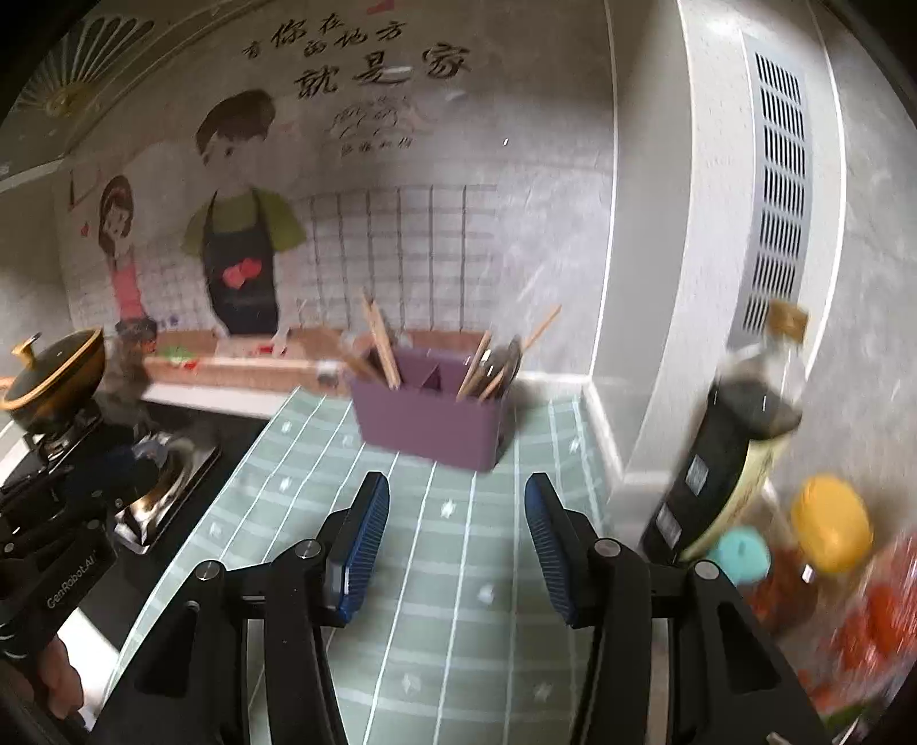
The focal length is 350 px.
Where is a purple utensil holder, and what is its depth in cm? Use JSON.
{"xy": [422, 420], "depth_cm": 39.0}
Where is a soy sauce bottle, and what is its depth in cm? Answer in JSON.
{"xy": [752, 415], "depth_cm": 17.3}
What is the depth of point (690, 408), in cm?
27.1
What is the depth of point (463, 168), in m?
0.363
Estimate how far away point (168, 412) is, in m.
0.496
